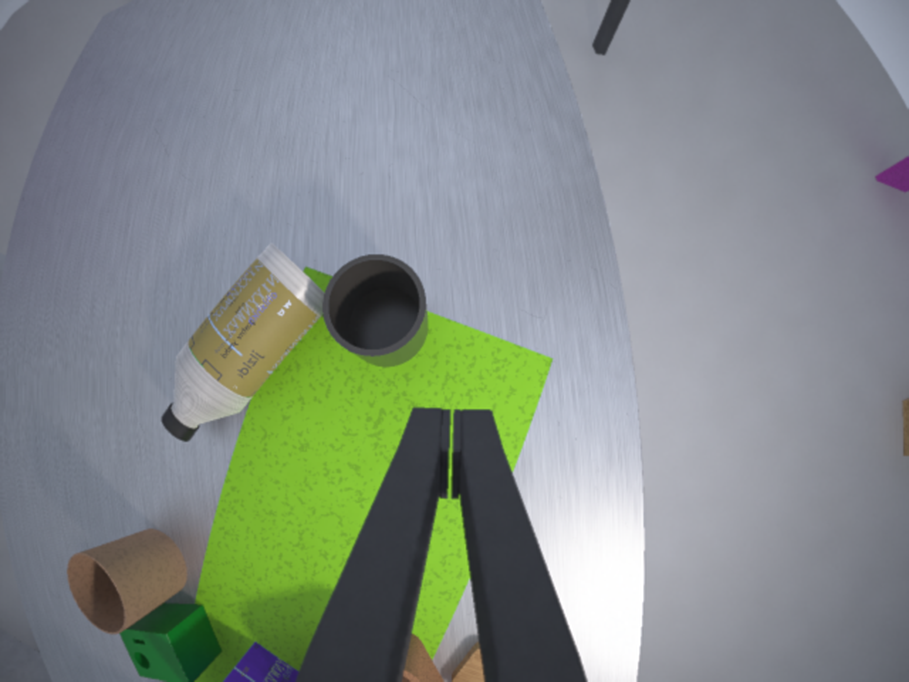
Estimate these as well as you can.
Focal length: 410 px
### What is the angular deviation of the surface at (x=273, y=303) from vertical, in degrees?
65

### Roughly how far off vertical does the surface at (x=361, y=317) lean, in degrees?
90

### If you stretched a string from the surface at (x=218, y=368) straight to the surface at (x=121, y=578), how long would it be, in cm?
18.4

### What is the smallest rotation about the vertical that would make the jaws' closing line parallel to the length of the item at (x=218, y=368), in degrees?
51

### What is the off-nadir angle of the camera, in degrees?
9

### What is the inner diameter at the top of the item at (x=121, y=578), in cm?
6.5

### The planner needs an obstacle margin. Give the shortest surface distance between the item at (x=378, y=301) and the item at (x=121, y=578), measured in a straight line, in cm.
24.7

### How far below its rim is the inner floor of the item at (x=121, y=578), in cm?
9.2

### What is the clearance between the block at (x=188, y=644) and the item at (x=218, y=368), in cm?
16.1

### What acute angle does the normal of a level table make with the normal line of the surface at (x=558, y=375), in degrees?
0

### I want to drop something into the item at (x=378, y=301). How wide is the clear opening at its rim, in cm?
5.7

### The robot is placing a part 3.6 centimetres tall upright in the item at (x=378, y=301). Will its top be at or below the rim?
Yep.

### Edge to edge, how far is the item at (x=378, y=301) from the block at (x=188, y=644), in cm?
27.8

